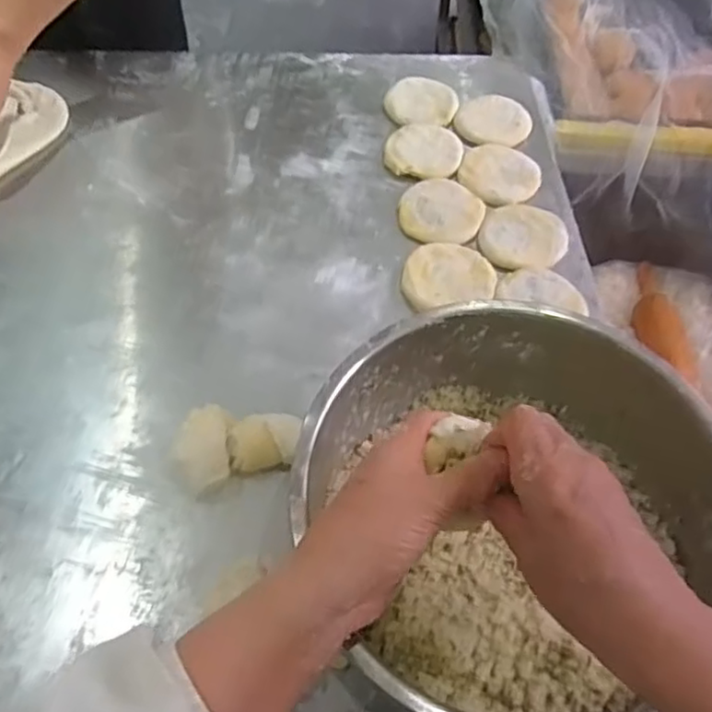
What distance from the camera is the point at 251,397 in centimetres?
57.0

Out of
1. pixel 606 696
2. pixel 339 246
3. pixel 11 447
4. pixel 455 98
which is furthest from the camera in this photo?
pixel 455 98

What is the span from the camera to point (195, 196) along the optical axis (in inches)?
27.31

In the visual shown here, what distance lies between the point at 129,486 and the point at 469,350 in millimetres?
282

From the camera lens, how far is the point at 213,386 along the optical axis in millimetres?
578

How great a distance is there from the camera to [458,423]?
0.387m

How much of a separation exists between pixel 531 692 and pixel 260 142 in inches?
23.92

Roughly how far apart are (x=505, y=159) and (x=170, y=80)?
41.2cm

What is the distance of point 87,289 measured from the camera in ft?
2.043

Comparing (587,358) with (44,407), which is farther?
(44,407)

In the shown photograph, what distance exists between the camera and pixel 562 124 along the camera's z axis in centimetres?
79.6

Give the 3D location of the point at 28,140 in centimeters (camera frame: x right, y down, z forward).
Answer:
(-34.6, -22.8, 72.0)

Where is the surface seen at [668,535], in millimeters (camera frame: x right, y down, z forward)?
(225, 129, 464)

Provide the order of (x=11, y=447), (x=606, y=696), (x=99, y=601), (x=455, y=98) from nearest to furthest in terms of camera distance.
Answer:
1. (x=606, y=696)
2. (x=99, y=601)
3. (x=11, y=447)
4. (x=455, y=98)

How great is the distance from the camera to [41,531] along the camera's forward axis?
49.7cm

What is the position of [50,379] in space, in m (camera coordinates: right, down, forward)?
(-0.255, 0.019, 0.568)

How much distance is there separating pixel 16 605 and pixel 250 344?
10.40 inches

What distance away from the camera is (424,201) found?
0.686m

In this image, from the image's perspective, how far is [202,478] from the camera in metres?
0.498

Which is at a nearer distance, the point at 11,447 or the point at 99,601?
the point at 99,601

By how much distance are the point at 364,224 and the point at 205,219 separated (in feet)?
0.526

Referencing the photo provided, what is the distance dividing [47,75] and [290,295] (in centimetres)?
42.5

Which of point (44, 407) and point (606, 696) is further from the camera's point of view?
point (44, 407)
